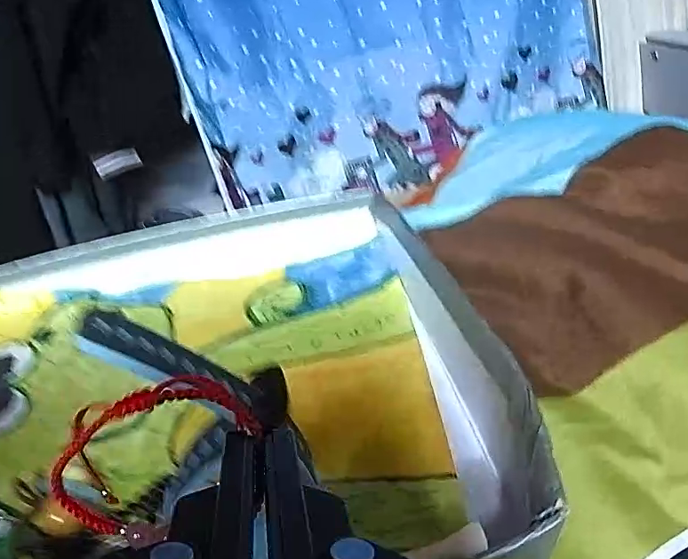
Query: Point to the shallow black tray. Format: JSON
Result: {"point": null}
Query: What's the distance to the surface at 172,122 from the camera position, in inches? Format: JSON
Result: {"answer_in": 36.4}
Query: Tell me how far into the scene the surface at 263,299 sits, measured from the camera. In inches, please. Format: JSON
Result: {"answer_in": 12.1}
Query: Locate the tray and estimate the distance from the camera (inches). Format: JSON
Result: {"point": [477, 400], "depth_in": 8.0}
